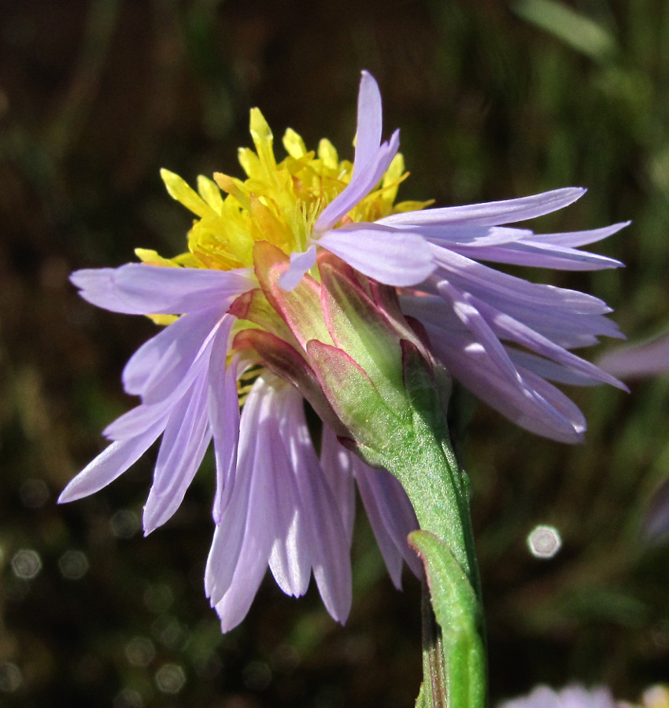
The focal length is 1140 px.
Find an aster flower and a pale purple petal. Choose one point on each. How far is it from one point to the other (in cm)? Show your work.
Aster flower: pixel (331, 348), depth ~ 3.3 cm
Pale purple petal: pixel (320, 516), depth ~ 3.7 cm
Offset across the image ~ 0.6 cm
Depth offset = 3.7 - 3.3 = 0.4 cm
Total distance = sqrt(offset across the image**2 + depth offset**2) = sqrt(0.6**2 + 0.4**2) = 0.7 cm
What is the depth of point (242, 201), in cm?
3.8
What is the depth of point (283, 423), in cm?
3.9
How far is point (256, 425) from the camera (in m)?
0.039
